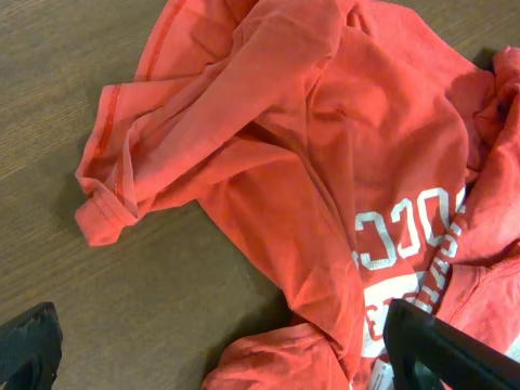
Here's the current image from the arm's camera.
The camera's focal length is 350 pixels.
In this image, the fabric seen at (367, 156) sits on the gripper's right.
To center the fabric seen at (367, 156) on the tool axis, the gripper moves 129 millimeters right and 35 millimeters down.
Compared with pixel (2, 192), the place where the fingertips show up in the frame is lower.
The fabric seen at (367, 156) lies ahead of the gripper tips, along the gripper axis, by 230 millimeters.
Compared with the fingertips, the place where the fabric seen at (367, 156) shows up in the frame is higher.
